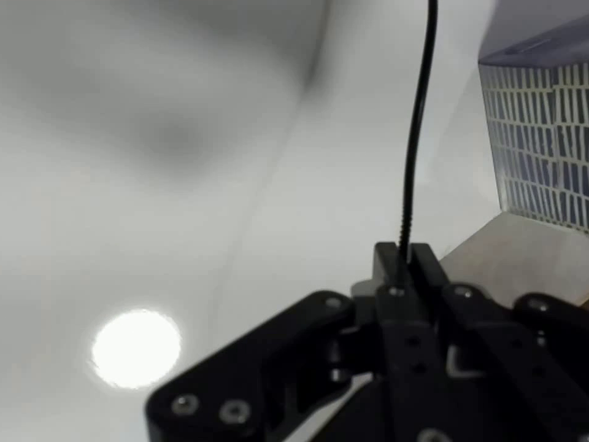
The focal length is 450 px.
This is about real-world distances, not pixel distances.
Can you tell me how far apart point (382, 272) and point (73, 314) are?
0.179 metres

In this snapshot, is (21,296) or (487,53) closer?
(21,296)

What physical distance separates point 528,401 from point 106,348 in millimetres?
234

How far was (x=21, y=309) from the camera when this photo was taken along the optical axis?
0.236 meters

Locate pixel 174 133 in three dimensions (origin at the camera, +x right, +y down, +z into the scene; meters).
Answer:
(-0.061, -0.045, 0.238)

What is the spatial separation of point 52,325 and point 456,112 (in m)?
0.269

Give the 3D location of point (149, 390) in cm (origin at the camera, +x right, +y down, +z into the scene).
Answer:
(-8.5, 10.0, 27.3)

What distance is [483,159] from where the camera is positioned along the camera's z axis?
31.0 cm

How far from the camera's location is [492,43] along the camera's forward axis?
0.287m

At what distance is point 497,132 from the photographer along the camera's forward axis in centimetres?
29.7

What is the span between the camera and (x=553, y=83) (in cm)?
23.8

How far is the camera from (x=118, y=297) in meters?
0.251

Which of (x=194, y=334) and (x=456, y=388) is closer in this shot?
(x=456, y=388)

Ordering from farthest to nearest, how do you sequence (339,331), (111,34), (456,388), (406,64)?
1. (406,64)
2. (111,34)
3. (339,331)
4. (456,388)

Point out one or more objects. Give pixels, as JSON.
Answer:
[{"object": "black cable", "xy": [416, 131]}]

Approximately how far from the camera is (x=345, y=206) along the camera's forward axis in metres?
0.283

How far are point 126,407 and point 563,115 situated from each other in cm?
30.0

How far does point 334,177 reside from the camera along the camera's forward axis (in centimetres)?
27.5
